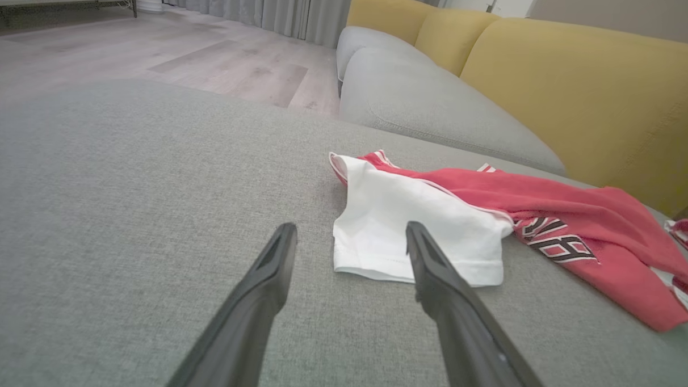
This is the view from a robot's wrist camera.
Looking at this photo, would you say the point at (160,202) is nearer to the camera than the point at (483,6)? yes
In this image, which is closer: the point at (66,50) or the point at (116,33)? the point at (66,50)
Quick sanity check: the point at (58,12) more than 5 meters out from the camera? no
